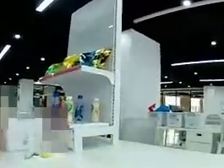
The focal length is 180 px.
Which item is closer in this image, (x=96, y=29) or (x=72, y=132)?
(x=72, y=132)

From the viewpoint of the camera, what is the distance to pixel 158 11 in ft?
9.621

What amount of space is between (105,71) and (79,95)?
367 mm

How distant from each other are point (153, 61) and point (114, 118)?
8.235 ft

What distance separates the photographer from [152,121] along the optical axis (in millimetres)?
2558

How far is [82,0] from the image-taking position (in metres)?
2.831

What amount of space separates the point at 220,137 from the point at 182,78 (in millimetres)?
3634

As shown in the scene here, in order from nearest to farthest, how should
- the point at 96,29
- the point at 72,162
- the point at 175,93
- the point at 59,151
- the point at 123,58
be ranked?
the point at 72,162
the point at 59,151
the point at 96,29
the point at 123,58
the point at 175,93

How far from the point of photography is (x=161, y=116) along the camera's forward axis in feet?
8.728

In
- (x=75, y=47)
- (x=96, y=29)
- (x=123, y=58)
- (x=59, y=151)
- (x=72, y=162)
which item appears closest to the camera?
(x=72, y=162)

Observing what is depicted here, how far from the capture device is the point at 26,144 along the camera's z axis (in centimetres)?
94.0

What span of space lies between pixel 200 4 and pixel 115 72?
2.151 metres

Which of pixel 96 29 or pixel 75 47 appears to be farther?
pixel 75 47

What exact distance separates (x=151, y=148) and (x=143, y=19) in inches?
106.49

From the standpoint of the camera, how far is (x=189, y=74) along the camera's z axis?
5.416 meters

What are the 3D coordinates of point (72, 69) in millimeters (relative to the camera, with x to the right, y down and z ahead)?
(-255, -99, 1159)

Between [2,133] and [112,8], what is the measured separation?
49.15 inches

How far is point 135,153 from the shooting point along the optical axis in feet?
3.211

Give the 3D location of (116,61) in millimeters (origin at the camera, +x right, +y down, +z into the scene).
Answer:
(32, -166, 1330)

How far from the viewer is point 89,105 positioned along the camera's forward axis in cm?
138.4

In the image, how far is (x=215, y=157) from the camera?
823 millimetres

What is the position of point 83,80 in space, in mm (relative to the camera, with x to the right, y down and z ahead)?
(-223, -29, 1378)

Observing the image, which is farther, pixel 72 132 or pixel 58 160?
pixel 72 132
